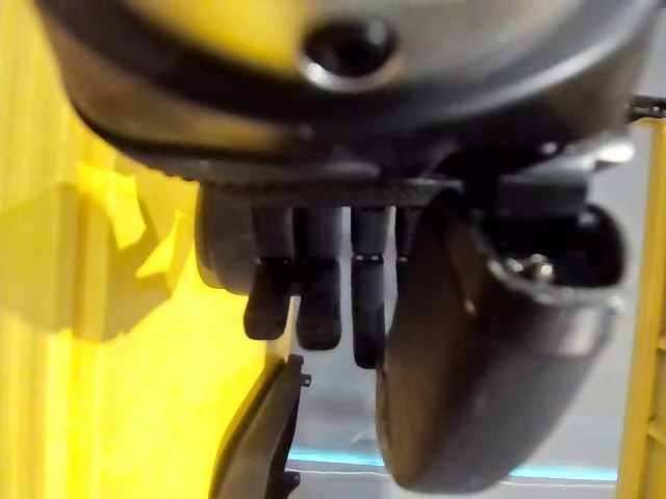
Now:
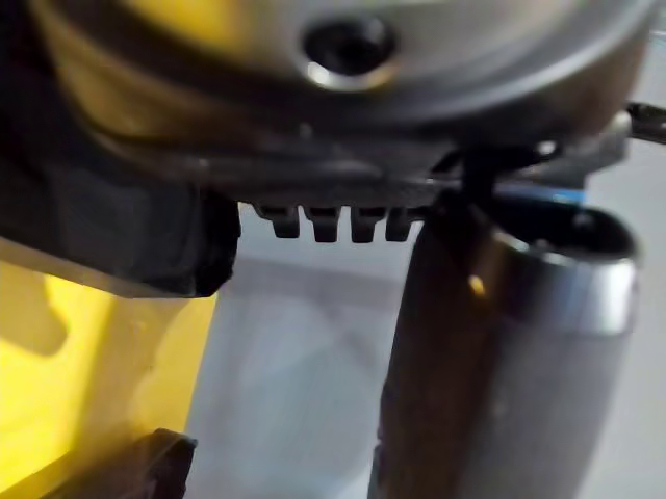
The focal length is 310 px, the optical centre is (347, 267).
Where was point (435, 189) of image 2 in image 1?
on the gripper
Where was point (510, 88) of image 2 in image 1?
on the gripper
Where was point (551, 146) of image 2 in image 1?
on the gripper
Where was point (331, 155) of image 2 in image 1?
on the gripper
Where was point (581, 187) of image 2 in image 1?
on the gripper
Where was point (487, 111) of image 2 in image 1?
on the gripper
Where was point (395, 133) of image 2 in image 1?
on the gripper
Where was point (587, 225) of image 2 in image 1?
on the gripper
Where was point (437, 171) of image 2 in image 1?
on the gripper
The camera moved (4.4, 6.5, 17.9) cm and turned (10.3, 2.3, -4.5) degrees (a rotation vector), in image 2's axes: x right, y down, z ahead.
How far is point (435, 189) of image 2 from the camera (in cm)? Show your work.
Match in image 1: it moves with the camera, so can't triangulate
Depth ≈ 6.3 cm
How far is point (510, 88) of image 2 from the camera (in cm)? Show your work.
Match in image 1: it moves with the camera, so can't triangulate
Depth ≈ 4.2 cm
